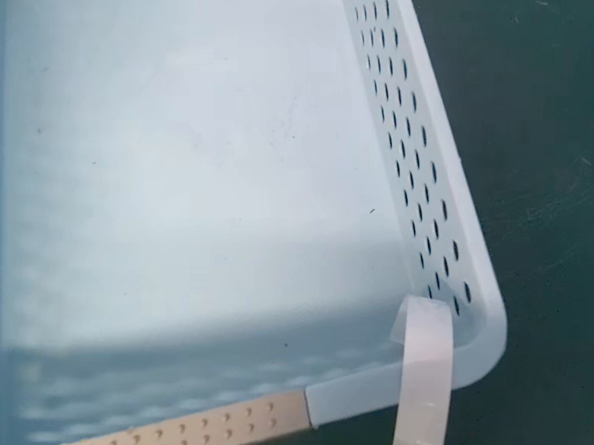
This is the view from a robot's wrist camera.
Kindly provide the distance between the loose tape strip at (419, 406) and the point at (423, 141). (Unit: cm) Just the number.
10.3
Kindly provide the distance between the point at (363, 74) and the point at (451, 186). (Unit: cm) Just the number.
12.8
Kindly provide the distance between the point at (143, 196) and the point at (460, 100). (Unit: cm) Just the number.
18.1
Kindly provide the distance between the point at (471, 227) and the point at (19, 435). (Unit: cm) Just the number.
21.3
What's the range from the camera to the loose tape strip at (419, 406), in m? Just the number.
0.150
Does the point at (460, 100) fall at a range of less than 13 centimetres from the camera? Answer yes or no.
No.
